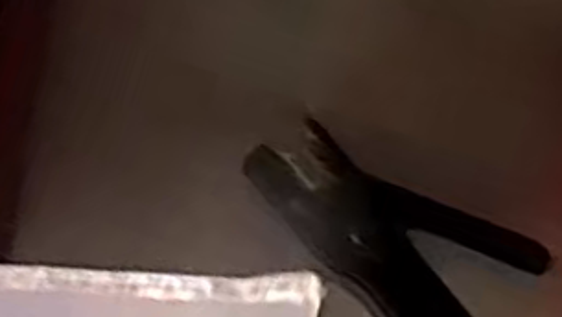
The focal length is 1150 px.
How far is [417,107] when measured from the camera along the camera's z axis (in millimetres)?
808

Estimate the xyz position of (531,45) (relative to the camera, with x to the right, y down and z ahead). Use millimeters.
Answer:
(180, -81, 824)

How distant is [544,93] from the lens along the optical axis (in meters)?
0.801

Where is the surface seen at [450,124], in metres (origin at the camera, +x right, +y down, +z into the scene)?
(0.117, -0.024, 0.793)

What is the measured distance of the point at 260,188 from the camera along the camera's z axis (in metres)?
0.648

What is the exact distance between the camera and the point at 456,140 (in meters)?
0.782

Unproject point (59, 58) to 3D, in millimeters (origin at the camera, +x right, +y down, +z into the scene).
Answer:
(-163, -74, 853)

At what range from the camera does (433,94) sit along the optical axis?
814 millimetres

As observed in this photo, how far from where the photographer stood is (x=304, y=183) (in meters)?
0.644

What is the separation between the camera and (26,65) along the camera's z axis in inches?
33.91

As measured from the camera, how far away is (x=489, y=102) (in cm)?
80.2

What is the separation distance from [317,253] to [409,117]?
199 millimetres

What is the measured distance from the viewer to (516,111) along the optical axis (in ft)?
2.608

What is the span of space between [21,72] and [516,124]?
0.364 m
